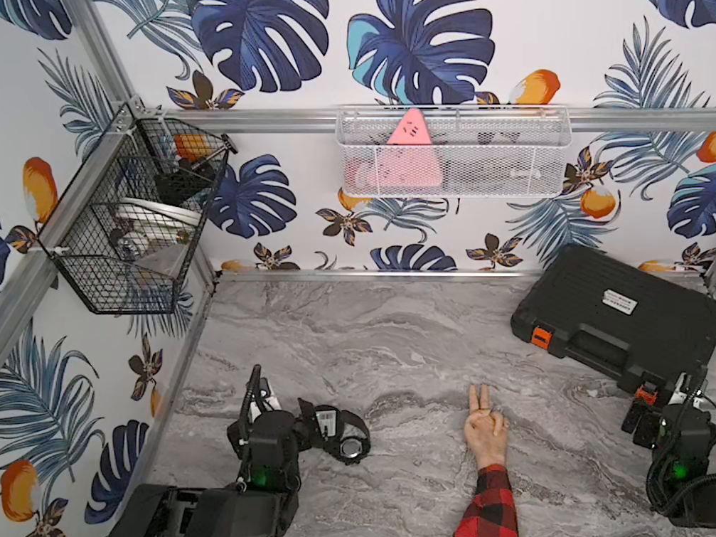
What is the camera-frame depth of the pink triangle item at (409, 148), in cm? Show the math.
Opposite edges: (409, 109), (409, 187)
True size ≈ 12.9 cm
Apparent size = 187 - 109 = 78 px
Focal length ≈ 530 px
Depth = focal length · true size / apparent size = 530 · 12.9 / 78 = 87.7 cm
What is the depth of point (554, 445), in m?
0.975
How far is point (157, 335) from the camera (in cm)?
106.9
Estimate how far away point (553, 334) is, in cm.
106.0
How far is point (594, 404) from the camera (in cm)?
103.1
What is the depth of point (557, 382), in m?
1.063
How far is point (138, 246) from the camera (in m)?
0.854
